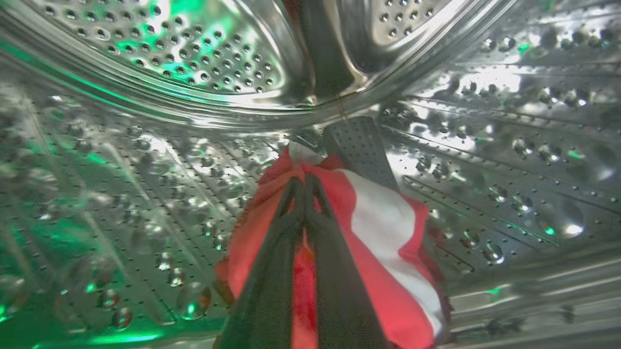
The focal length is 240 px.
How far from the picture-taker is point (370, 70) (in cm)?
30.9

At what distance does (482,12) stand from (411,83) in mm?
101

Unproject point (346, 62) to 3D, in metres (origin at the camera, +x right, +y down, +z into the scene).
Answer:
(0.047, -0.133, 0.298)

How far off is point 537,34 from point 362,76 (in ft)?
0.60

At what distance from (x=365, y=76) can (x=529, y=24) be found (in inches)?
6.94

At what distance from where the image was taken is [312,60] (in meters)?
0.29

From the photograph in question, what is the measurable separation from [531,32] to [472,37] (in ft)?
0.18

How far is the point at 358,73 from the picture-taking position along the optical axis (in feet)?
1.02

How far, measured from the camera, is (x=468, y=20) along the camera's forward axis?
0.26m

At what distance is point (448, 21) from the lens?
266 mm

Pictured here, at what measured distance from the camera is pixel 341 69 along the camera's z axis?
0.31m

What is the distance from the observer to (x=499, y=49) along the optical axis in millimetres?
256

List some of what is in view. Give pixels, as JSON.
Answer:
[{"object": "red garment", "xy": [383, 228]}]

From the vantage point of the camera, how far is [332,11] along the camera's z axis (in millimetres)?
248

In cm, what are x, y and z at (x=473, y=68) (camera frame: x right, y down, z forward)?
(19.2, -11.8, 27.3)
